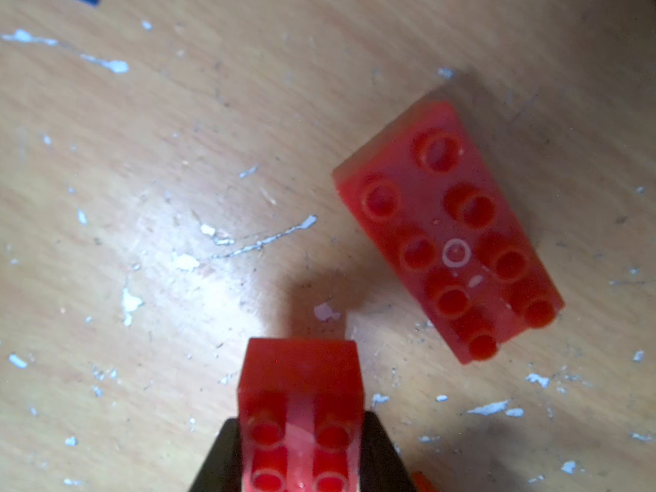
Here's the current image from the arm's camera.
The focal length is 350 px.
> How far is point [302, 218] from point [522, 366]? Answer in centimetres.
Approx. 9.3 centimetres.
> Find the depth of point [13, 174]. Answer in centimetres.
Approx. 9.3 centimetres.
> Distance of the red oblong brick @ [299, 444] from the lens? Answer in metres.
Approx. 0.085 metres.
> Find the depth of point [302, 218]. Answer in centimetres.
Approx. 10.6 centimetres.
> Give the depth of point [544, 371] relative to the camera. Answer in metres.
Approx. 0.133 metres.
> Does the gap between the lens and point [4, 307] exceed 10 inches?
No.
